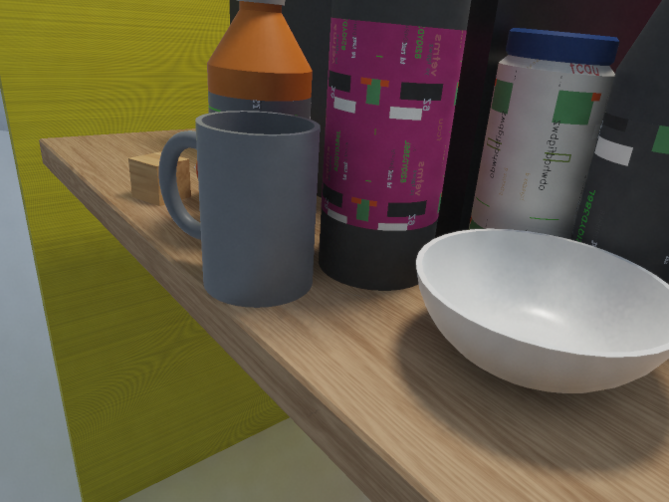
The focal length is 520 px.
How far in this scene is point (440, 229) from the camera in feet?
1.22

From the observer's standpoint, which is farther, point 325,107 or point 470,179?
point 325,107

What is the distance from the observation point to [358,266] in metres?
0.31

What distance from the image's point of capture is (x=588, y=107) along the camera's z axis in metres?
0.28

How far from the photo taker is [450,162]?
1.156 ft

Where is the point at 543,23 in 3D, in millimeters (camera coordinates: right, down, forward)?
(141, -154, 339)

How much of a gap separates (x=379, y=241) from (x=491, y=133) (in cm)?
9.8

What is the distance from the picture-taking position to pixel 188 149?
590 mm

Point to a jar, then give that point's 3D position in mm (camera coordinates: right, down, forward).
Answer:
(543, 130), at (119, -68, 286)

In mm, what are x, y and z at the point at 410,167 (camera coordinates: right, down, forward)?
(43, -46, 285)

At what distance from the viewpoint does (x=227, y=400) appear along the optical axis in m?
1.05

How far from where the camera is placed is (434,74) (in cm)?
26.7

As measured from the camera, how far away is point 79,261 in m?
0.77

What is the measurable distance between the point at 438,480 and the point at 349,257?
0.15 m

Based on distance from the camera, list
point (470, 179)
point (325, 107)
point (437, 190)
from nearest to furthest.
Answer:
point (437, 190)
point (470, 179)
point (325, 107)

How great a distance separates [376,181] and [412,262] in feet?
0.19

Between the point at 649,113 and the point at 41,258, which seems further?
the point at 41,258

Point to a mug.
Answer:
(250, 203)

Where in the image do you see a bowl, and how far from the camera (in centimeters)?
(550,309), 28.9 centimeters

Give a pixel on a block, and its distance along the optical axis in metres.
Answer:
(149, 178), 0.419 metres

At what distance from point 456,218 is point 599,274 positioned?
0.11m
